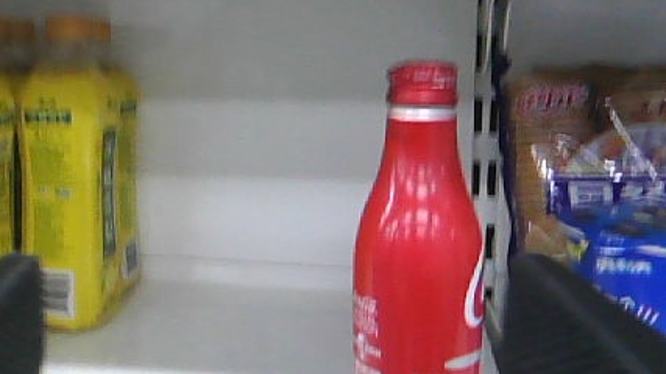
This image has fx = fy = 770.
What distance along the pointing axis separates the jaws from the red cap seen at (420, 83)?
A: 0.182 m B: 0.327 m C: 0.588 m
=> A
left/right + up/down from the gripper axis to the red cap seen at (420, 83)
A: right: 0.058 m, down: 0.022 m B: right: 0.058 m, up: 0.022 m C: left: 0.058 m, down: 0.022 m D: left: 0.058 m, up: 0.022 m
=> A
